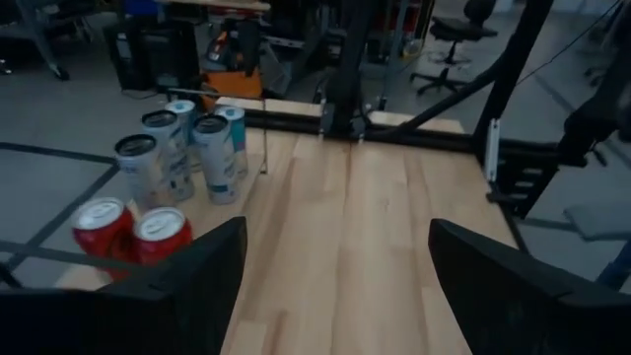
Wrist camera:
> In terms of distance to the camera, which is greater: the red can located at (102, 218) or the pale can located at (211, 132)?
pale can
> What is the maximum extent of the pale can located at (211, 132) (cm)? Leave out the unit.
15.9
> I need the width of the pale can located at (211, 132). [cm] Leave out the unit.
5.1
